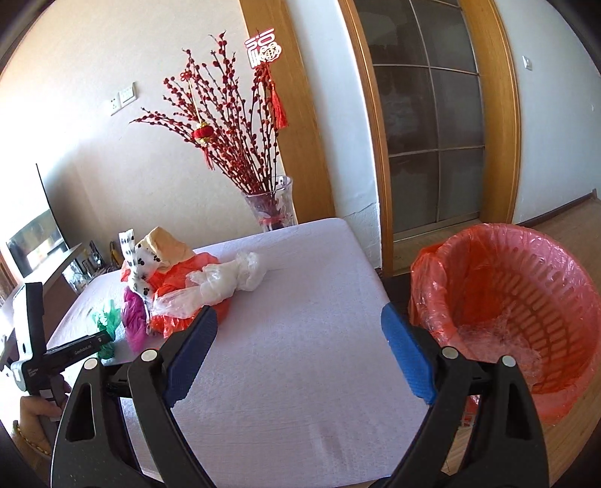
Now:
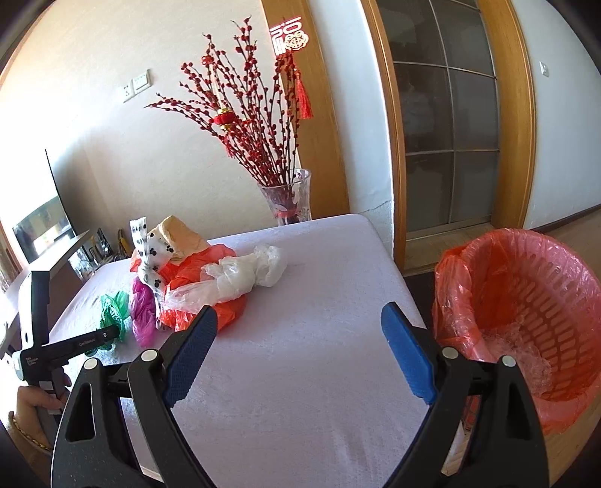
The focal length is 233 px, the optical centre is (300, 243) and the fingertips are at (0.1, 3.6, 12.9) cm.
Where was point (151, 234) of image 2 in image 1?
[138, 245]
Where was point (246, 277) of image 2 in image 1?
[227, 283]
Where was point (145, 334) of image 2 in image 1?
[137, 339]
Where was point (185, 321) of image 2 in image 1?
[172, 325]
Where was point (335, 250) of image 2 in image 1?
[314, 254]
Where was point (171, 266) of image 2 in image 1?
[159, 275]
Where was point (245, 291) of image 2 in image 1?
[227, 295]
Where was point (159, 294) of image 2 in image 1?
[148, 301]
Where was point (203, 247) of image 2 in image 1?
[189, 256]
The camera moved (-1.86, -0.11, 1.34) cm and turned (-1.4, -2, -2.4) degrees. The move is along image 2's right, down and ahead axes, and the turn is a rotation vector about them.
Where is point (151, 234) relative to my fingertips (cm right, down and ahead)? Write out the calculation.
In image 1: (138, 245)
Lens distortion: too large to triangulate
Estimated depth ~ 26.0 cm
Right of the camera ~ -19.6 cm
Down from the camera ~ -1.3 cm
From the fingertips = (right, down, depth) - fingertips = (-19.6, -1.3, 26.0) - (0.1, 3.6, 12.9) = (-19.7, -4.9, 13.1) cm
Is that point where the fingertips would close? no
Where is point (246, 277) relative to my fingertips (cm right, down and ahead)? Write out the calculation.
In image 1: (227, 283)
Lens distortion: too large to triangulate
Estimated depth ~ 25.8 cm
Right of the camera = (x - centre x) * depth / focal length = (246 - 300) * 25.8 / 233 = -6.0 cm
Down from the camera = (y - centre y) * depth / focal length = (277 - 243) * 25.8 / 233 = 3.8 cm
From the fingertips = (right, down, depth) - fingertips = (-6.0, 3.8, 25.8) - (0.1, 3.6, 12.9) = (-6.1, 0.2, 12.9) cm
Is that point where the fingertips would close? no
